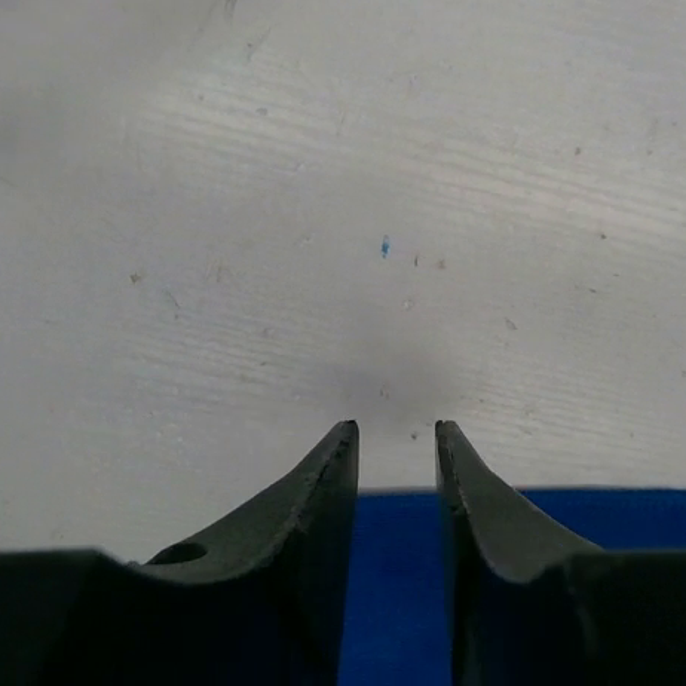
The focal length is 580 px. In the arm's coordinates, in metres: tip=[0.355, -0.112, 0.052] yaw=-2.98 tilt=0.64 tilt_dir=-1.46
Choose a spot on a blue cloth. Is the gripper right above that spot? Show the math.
Blue cloth: at (395, 622)
Where the gripper would land: (397, 383)
Offset right in the image ≈ -0.001 m
Offset up in the image ≈ -0.090 m
Image right, in the arm's axes = (cos(yaw), sin(yaw)) = (cos(-2.98), sin(-2.98)) = (-0.987, -0.161)
Image up, in the arm's axes = (-sin(yaw), cos(yaw)) = (0.161, -0.987)
Move = offset right · image right + offset up · image up = -0.001 · (-0.987, -0.161) + (-0.090) · (0.161, -0.987) = (-0.014, 0.089) m
Goal = tip + move = (0.355, -0.112) + (-0.014, 0.089) = (0.341, -0.023) m
Length of the move = √((-0.014)² + 0.089²) = 0.090 m
Lined up (within 0.02 m)? 0.090 ≥ 0.02, so no
